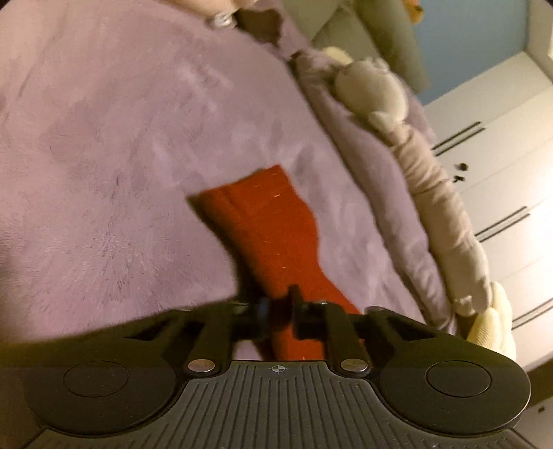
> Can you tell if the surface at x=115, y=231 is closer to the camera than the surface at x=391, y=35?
Yes.
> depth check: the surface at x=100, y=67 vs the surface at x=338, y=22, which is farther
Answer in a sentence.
Between the surface at x=338, y=22 and the surface at x=100, y=67, the one that lies farther from the camera is the surface at x=338, y=22.
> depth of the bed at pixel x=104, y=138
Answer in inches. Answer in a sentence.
The distance from the camera to the bed at pixel x=104, y=138 is 4.4 inches.
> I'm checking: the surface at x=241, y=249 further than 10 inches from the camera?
No.
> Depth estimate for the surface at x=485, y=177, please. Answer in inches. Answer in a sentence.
Relative to the camera, the surface at x=485, y=177 sits at a depth of 59.2 inches.
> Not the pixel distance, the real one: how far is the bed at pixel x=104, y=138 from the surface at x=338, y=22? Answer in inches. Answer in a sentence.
A straight line from the bed at pixel x=104, y=138 to the surface at x=338, y=22 would be 41.6 inches long.
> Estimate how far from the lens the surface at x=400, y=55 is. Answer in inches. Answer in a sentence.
The image puts the surface at x=400, y=55 at a depth of 37.6 inches.
